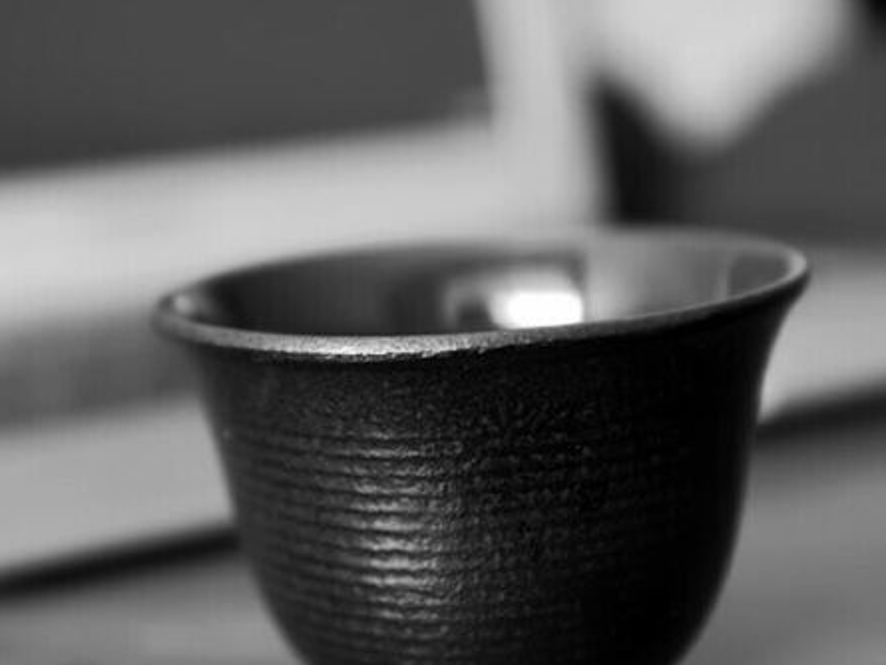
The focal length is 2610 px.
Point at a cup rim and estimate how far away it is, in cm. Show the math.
Pixel: (488, 337)
Edge pixels: (160, 331), (805, 265)
Apparent size = √((805 − 160)² + (331 − 265)²) = 648 px
True size ≈ 8.3 cm
Distance from the camera = focal length × true size ÷ apparent size = 2610 × 8.3 ÷ 648 = 33.4 cm
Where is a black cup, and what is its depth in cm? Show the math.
Pixel: (492, 460)
Edge pixels: (235, 496), (749, 431)
Apparent size = √((749 − 235)² + (496 − 431)²) = 518 px
True size ≈ 6.8 cm
Distance from the camera = focal length × true size ÷ apparent size = 2610 × 6.8 ÷ 518 = 34.3 cm
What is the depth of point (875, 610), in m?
0.41
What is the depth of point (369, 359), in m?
0.33
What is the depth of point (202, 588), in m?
0.45
